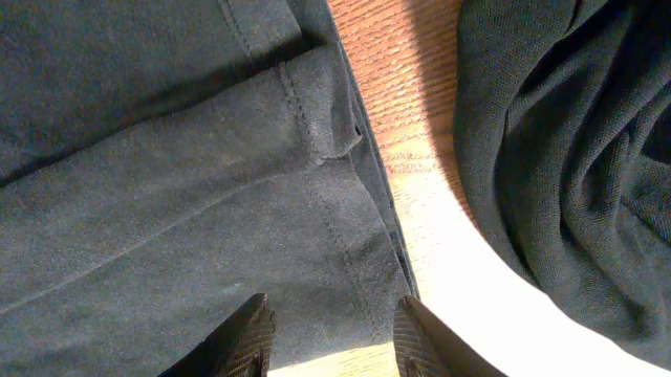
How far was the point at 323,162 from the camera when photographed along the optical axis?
137 mm

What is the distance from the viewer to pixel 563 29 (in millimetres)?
109

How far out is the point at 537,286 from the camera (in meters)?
0.160

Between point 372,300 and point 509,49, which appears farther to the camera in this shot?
point 372,300

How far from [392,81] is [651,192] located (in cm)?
11.8

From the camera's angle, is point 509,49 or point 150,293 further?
point 150,293

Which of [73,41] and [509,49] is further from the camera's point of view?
[73,41]

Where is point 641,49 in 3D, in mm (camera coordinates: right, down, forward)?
(100, -45, 109)

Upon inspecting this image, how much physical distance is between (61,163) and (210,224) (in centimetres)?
6.7

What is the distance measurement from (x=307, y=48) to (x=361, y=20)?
24 millimetres

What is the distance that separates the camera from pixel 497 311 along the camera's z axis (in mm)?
173

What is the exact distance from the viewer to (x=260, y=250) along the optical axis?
0.157 metres

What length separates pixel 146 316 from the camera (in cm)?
17.0

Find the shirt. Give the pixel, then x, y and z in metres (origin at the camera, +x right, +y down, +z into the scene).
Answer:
(189,209), at (-0.063, 0.010, 0.149)

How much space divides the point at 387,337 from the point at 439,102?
11.6 cm

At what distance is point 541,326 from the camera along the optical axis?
0.175 m

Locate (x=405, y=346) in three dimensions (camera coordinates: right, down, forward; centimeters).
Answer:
(1.8, 4.0, 8.5)

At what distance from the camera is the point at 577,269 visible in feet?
0.483
